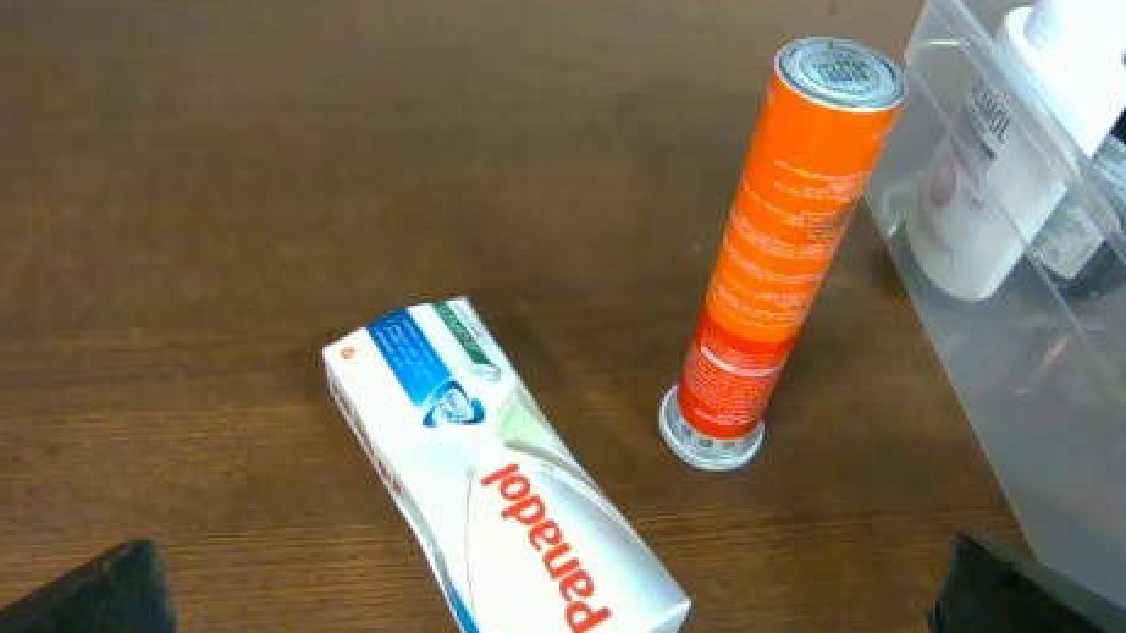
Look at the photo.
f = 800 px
- To slip past the white bottle at (x=990, y=191) without contact, should the gripper travel along the right or left part of the frame?
- left
- Stretching a string straight from the camera to each, which of the white bottle at (x=990, y=191) or the orange vitamin tube at (x=839, y=89) needs more string?
- the white bottle
- Suppose the robot wants the orange vitamin tube at (x=839, y=89) dead centre in its view. Should it rotate the camera left or right?
- right
